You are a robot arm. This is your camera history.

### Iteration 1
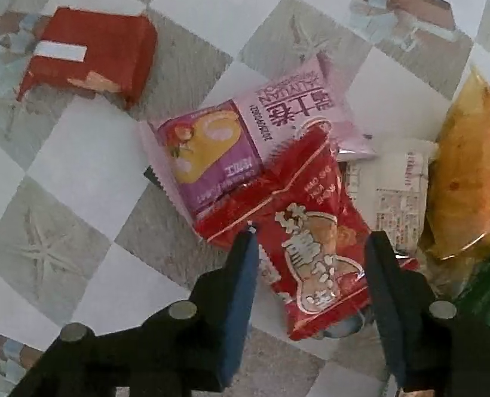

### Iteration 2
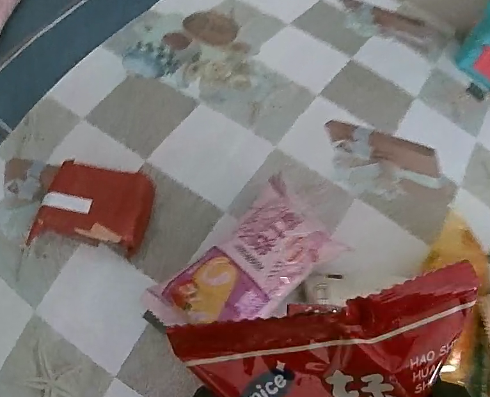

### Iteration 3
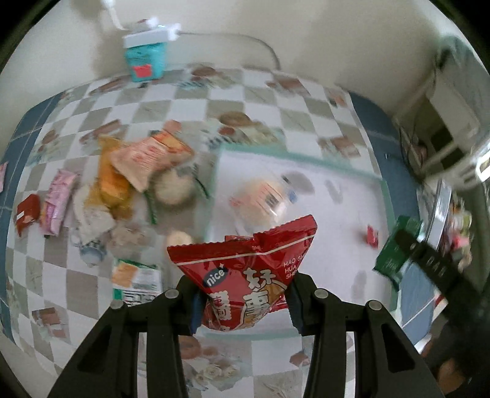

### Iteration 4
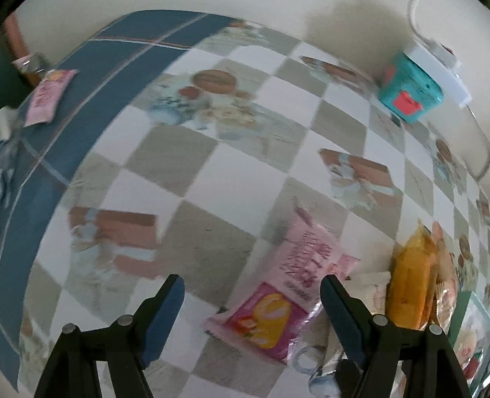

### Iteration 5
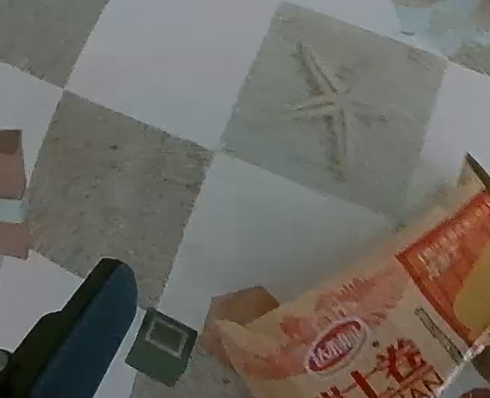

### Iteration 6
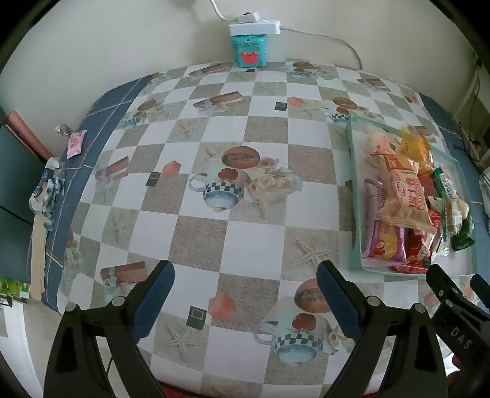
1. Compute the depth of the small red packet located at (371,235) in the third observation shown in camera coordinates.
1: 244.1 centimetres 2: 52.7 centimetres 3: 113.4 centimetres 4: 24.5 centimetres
4
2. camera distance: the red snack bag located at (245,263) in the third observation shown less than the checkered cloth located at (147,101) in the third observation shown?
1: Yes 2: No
1
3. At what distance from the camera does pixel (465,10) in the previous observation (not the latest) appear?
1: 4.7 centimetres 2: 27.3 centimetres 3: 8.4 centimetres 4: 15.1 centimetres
4
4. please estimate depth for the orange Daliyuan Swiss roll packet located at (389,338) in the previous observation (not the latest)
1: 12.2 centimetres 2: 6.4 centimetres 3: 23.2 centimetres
1
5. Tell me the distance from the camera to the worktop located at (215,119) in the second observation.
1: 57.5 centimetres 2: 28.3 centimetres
2
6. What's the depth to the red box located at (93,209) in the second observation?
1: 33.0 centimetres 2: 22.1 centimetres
2
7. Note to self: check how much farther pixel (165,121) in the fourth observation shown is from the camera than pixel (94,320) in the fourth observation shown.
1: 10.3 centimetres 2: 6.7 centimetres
2
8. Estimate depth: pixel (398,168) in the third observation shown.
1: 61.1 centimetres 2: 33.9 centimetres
2
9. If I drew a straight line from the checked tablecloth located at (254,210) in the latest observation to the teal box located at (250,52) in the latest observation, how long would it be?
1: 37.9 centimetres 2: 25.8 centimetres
1
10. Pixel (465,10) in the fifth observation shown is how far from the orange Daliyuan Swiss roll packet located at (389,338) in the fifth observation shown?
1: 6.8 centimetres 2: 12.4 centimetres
2
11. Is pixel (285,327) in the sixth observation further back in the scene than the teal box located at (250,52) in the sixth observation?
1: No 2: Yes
1
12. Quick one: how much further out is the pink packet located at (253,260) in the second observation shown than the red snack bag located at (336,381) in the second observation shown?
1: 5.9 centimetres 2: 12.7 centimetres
2
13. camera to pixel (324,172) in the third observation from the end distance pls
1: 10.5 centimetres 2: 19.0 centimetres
2
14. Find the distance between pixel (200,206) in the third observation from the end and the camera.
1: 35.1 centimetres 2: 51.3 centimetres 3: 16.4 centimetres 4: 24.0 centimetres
3
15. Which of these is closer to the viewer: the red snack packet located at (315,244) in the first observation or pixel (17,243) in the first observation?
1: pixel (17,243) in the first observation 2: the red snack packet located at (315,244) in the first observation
2
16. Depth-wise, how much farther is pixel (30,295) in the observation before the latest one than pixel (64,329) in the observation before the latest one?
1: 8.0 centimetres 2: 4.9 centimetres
1
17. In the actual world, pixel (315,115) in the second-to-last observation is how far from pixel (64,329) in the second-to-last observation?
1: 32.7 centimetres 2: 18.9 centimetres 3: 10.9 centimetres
3
